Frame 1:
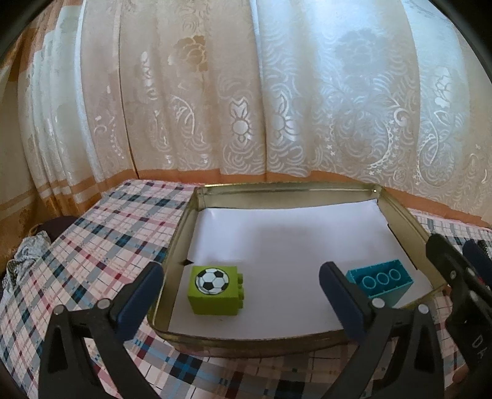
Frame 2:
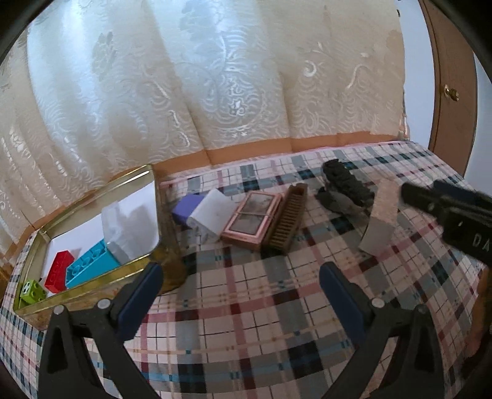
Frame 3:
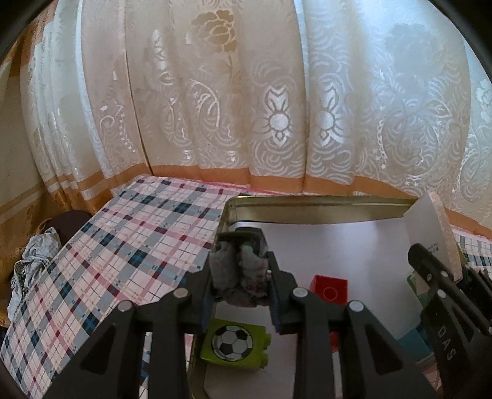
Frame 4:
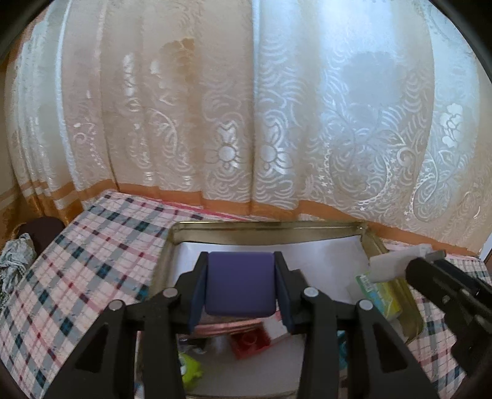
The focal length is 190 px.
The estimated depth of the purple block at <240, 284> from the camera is 97mm.
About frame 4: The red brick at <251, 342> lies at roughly 137mm from the camera.
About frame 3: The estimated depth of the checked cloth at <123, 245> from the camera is 224mm.
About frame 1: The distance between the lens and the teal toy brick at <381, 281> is 119mm.
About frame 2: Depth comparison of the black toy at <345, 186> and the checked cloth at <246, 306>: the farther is the black toy.
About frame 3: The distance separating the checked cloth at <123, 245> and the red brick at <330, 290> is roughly 258mm.
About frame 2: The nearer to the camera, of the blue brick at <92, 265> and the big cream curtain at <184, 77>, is the blue brick.
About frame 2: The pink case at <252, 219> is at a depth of 191mm.
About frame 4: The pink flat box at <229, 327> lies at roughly 125mm from the camera.
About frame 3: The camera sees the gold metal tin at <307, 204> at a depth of 211mm.
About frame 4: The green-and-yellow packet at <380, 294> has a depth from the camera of 163mm.
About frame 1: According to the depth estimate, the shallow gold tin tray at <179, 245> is 182mm from the camera.
